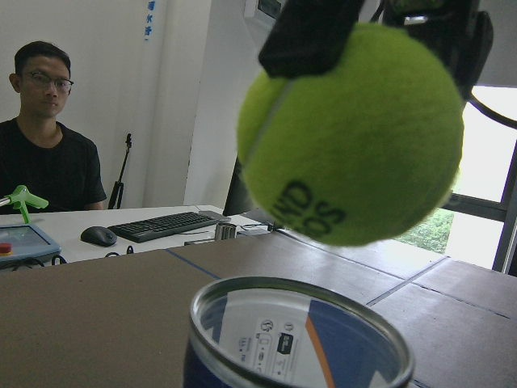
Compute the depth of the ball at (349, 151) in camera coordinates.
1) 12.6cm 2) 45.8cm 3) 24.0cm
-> 1
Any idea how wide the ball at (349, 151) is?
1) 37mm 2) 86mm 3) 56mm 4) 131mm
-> 2
